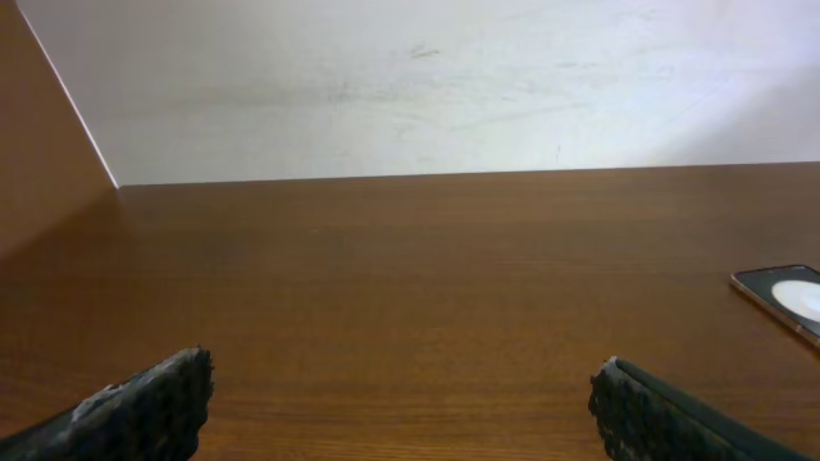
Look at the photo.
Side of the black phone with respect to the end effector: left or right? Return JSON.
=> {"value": "right"}
